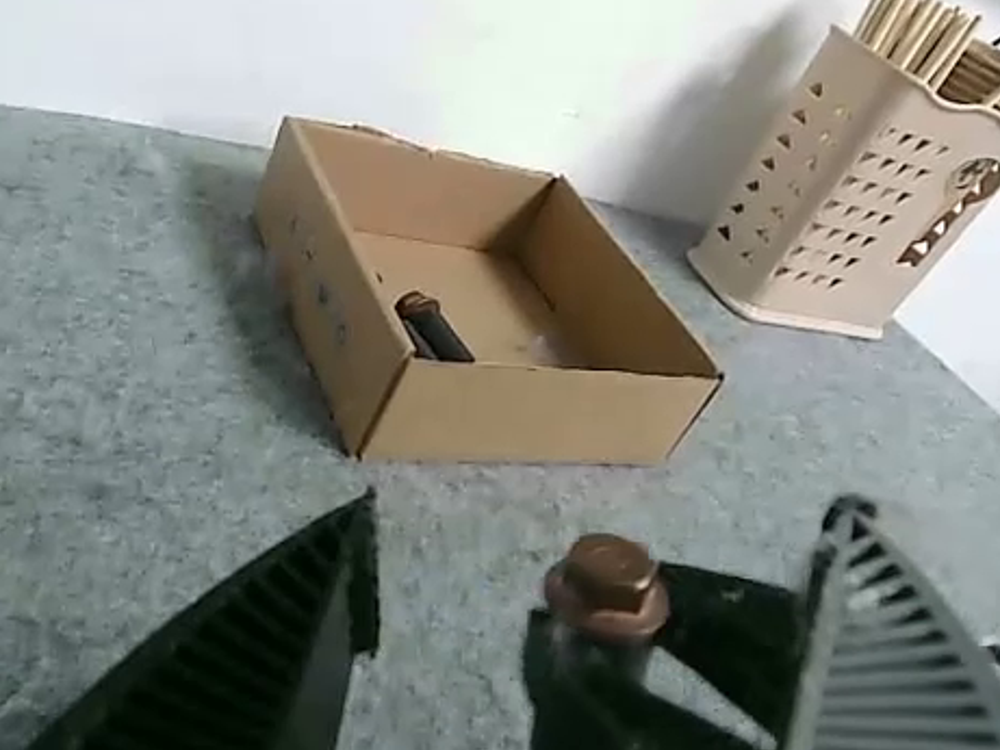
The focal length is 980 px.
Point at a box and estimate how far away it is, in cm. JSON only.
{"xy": [400, 371], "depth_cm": 31.6}
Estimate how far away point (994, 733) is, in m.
0.078
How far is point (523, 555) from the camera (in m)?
0.337
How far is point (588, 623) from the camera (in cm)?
15.6
